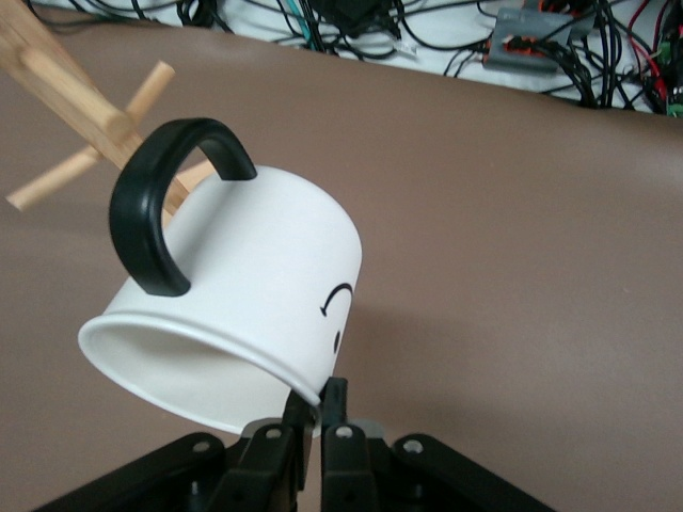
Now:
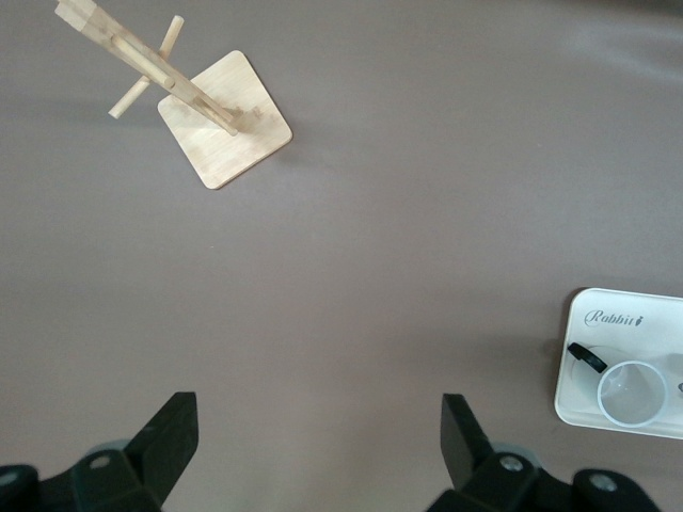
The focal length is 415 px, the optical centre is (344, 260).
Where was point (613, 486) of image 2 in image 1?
on the gripper
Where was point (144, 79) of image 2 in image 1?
[87, 151]
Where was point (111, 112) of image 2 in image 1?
[13, 199]
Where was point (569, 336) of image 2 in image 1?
out of view
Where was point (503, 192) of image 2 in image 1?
[586, 351]
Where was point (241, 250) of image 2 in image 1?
hidden
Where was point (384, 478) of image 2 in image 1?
out of view
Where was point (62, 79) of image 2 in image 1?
out of view
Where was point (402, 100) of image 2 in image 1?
[449, 225]
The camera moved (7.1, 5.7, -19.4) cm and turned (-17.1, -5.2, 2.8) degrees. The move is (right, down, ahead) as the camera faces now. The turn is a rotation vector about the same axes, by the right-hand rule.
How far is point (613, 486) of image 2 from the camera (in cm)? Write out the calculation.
In image 1: it moves with the camera, so can't triangulate
Estimated depth: about 9.2 cm
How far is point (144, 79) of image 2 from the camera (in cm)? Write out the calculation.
In image 1: (87, 151)
Lens distortion: small
With the camera's turn undone = (87, 151) rotated by (17.1, 5.2, -2.8) degrees = (100, 27)
Disparity in y = 27 - 79 = -52 px
Pixels from centre = 27 - 260 = -233 px
Depth = (focal length * move down - pixels from centre * move ahead) / disparity = (415 * 5.7 - (-233) * (-19.4)) / (-52) = (2365.5 - 4520.2) / (-52) = -2154.7 / (-52) = 41.4 cm
